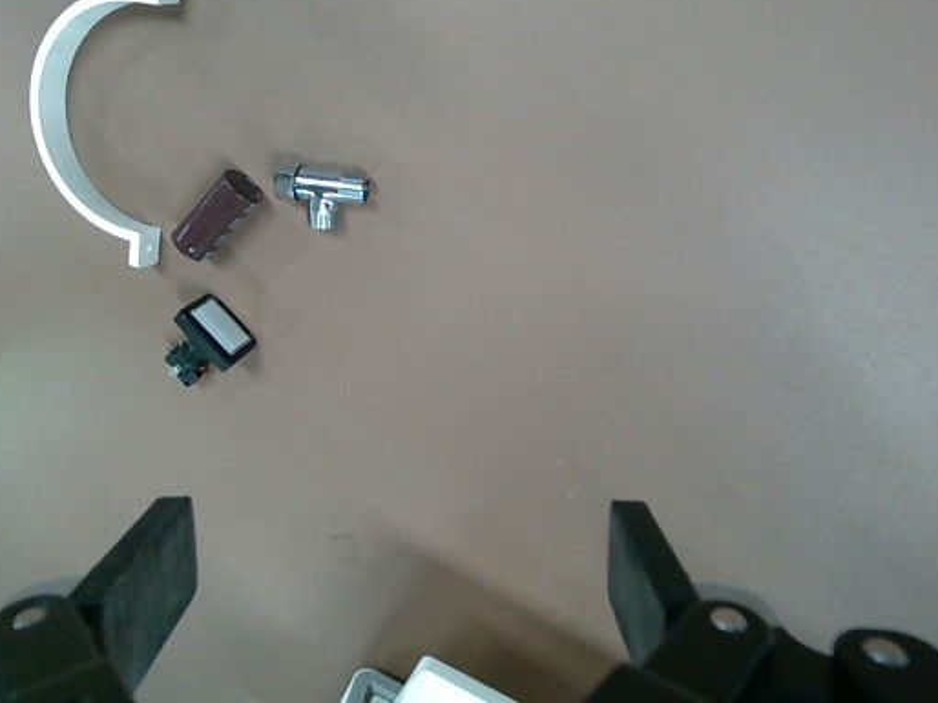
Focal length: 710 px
> Give me the side offset to the small black switch at x=212, y=335, measured from the fingertips. I need it in cm. A rough figure will do. Leave out the unit. Count right as positive.
-15
> So how far away from us is the white curved clamp at x=62, y=137 in this picture in cm? A rough figure will do. Leave out the unit.
49
> Please say whether the white curved clamp at x=62, y=137 lies to the right of the robot's hand. Write 1 for yes and 0 for no.
0
> Please state the horizontal and vertical adjustment that aligns the gripper's axis with the chrome valve at x=327, y=192. I need it in cm. A rough figure will do. Leave out the unit. Count right and down as positive.
[-6, -9]
